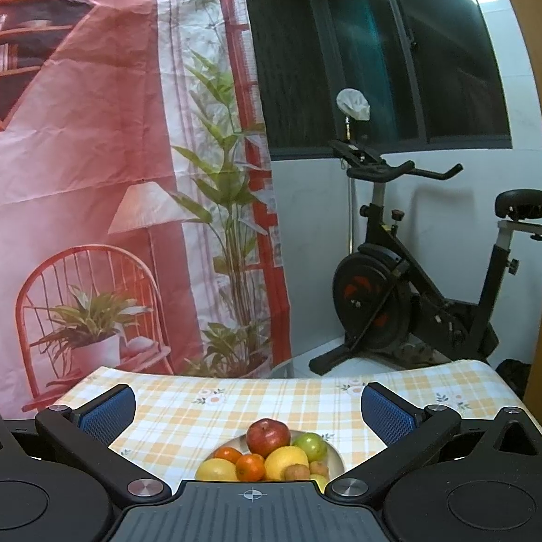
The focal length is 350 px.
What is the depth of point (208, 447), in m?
0.51
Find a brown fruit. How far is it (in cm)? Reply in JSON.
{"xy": [296, 471], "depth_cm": 35.2}
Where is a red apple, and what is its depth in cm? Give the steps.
Position in the image: (265, 435)
Opposite edges: (247, 446), (286, 425)
Size in pixels = sqrt((286 - 247)**2 + (446 - 425)**2) = 44 px
Actual size ~ 5.9 cm
Distance from the camera = focal length * actual size / size in pixels = 350 * 5.9 / 44 = 46.9 cm
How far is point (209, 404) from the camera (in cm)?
62.7
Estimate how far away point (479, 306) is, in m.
1.02
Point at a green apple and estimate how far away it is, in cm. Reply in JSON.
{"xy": [312, 444], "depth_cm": 42.1}
